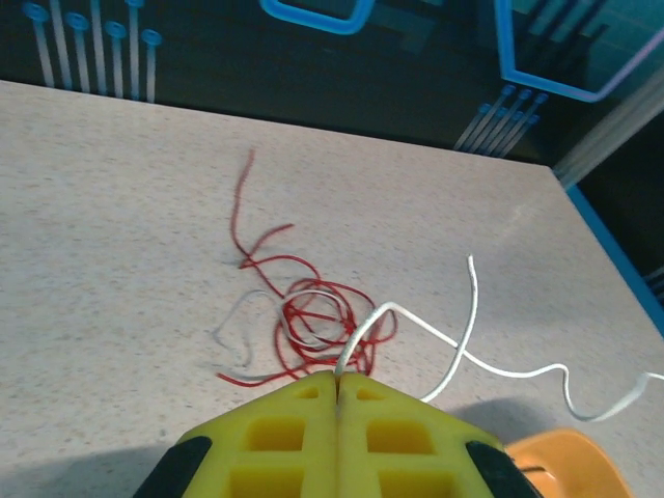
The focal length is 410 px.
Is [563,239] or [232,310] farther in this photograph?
[563,239]

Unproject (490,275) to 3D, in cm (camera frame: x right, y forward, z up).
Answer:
(21.9, 55.7, -3.7)

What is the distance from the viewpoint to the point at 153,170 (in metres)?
0.46

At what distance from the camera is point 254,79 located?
531 millimetres

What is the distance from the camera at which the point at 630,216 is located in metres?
0.73

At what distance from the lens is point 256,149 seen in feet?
1.77

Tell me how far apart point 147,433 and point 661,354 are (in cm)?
68.7

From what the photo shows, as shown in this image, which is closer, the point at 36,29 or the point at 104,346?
the point at 104,346

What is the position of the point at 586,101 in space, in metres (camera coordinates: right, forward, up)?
(0.442, 0.693, 0.255)

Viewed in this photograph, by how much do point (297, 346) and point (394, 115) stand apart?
1.344ft

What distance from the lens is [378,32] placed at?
51.6cm

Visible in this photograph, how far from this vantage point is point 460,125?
0.68 metres

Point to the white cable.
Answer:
(460, 348)

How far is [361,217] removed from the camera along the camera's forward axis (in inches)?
21.02

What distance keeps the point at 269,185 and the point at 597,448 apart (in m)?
0.44

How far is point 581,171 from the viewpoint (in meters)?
0.80

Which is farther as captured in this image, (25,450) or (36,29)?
(36,29)
